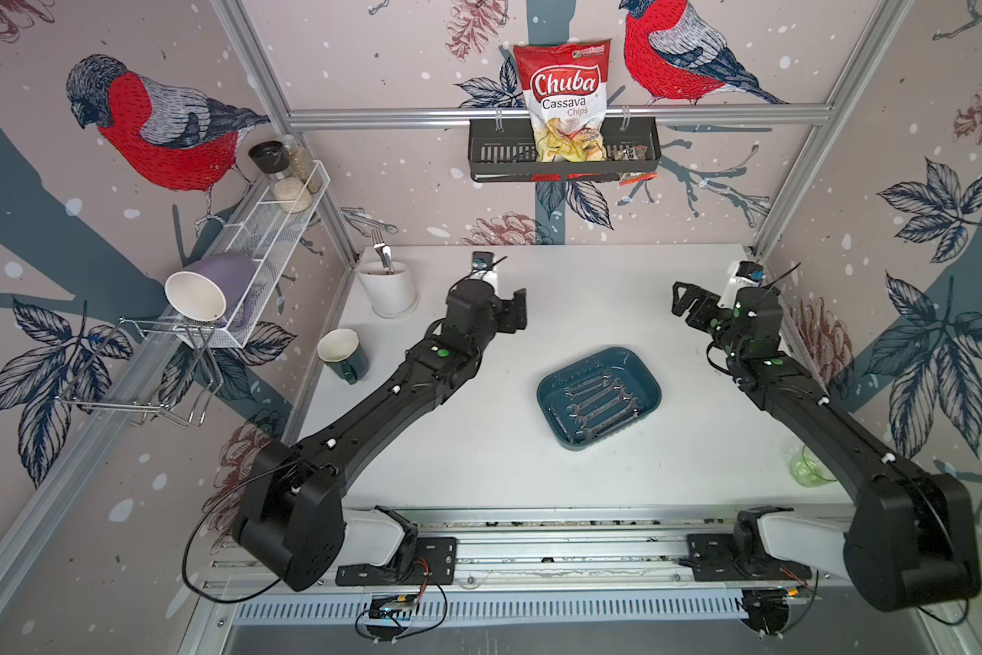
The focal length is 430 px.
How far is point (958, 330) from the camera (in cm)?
69.8
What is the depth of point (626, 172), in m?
0.91
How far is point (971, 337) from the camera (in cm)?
67.7
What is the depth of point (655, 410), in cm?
87.1
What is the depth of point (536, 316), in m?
1.10
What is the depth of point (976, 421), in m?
0.67
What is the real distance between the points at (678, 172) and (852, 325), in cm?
53.1
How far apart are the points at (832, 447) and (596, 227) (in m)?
0.84
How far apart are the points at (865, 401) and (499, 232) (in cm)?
95.0
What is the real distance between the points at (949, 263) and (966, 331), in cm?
11.2
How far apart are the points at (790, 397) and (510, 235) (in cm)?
85.4
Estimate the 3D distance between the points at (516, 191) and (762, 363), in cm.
73.8
